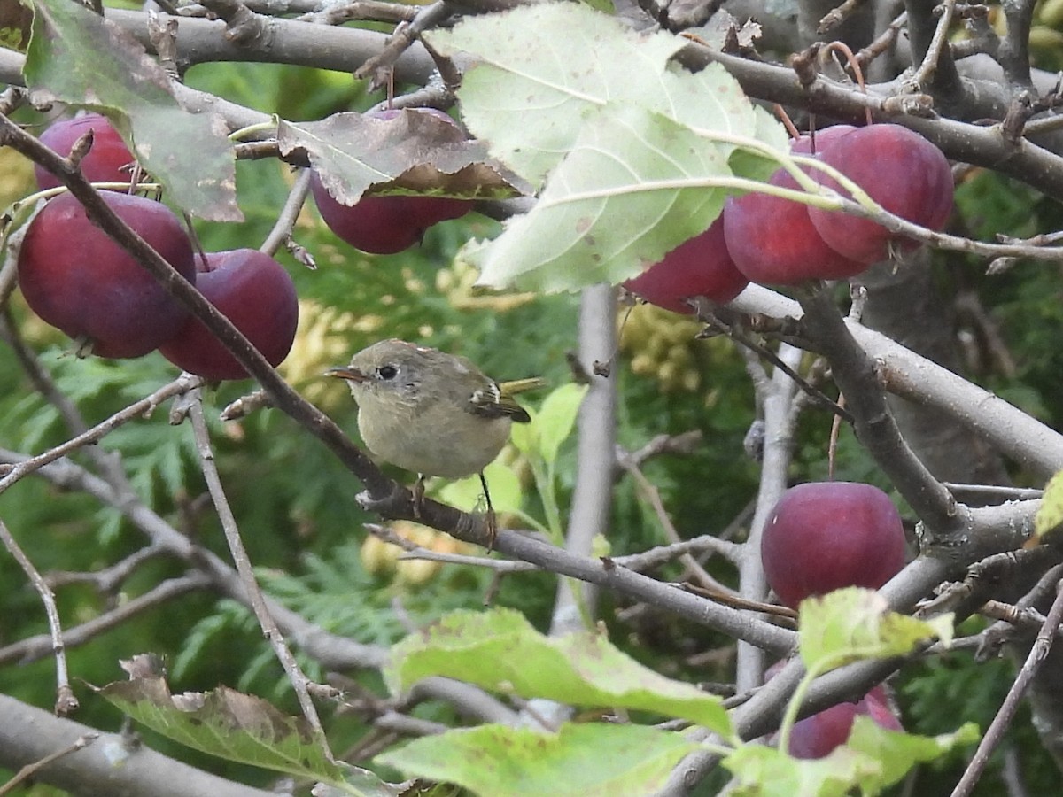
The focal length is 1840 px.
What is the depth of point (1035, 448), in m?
0.68
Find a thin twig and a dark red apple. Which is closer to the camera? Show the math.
Thin twig: at (249, 573), depth ≈ 66.6 cm
Dark red apple: at (103, 274), depth ≈ 53.2 cm
Depths: 53.2 < 66.6
Answer: dark red apple
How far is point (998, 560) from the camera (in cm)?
57.6
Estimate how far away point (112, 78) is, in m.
0.50
